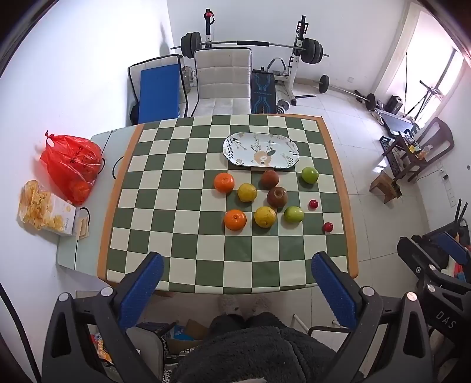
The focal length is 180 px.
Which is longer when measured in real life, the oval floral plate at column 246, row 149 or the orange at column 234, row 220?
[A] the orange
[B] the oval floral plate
[B]
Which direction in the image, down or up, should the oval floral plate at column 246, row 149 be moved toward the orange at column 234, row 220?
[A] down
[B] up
[A]
